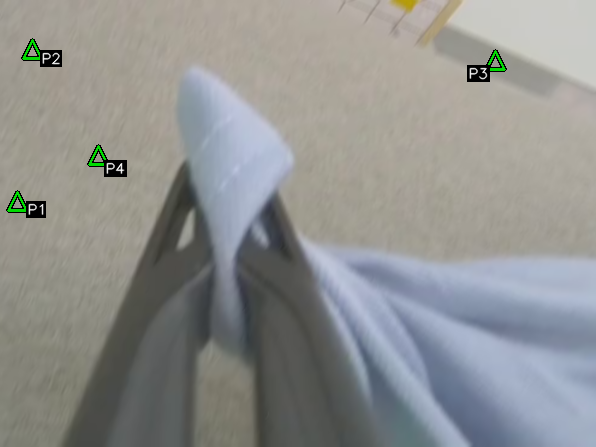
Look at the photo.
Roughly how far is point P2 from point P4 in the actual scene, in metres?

0.068 meters.

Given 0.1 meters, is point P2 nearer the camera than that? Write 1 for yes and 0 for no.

0

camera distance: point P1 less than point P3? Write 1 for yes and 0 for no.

1

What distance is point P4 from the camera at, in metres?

0.242 meters.

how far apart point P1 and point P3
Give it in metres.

1.227 meters.

